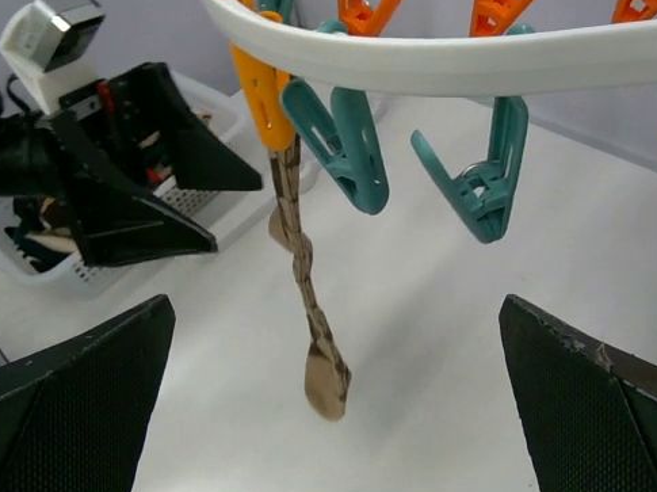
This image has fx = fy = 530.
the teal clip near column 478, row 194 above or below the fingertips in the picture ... Above.
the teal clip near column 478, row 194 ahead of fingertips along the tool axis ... 4.5 cm.
